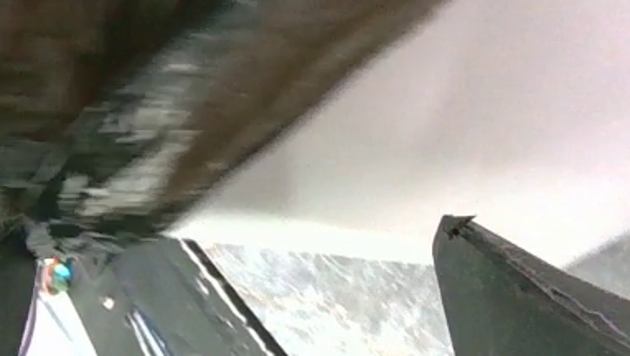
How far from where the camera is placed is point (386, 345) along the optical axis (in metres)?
0.32

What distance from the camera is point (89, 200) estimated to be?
0.414 feet

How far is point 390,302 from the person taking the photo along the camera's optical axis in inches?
12.82

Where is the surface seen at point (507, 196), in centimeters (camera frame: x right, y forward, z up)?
(5.2, 20.1, -0.5)

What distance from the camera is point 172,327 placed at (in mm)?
443

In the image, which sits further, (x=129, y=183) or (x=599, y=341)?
(x=129, y=183)

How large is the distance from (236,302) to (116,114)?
305mm

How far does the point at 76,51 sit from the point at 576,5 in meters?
0.12

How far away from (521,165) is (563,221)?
0.04m

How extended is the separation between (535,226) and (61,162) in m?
0.15

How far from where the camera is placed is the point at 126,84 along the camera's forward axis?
0.359 feet

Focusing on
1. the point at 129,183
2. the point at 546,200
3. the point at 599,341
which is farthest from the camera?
the point at 546,200

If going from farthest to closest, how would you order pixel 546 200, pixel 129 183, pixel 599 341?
1. pixel 546 200
2. pixel 129 183
3. pixel 599 341

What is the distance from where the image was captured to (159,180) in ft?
0.42

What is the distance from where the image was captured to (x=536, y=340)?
0.344 feet

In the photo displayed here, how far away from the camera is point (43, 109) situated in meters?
0.11

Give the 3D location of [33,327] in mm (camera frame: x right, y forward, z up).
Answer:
(-240, 588, -127)

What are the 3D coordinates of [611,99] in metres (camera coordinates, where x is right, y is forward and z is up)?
(0.077, 0.196, 0.021)

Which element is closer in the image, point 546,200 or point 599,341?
point 599,341

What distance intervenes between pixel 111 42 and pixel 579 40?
0.403 feet

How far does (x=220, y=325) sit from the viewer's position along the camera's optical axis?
41.2 centimetres

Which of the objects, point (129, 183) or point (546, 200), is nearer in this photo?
point (129, 183)

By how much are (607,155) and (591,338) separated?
13.1 centimetres
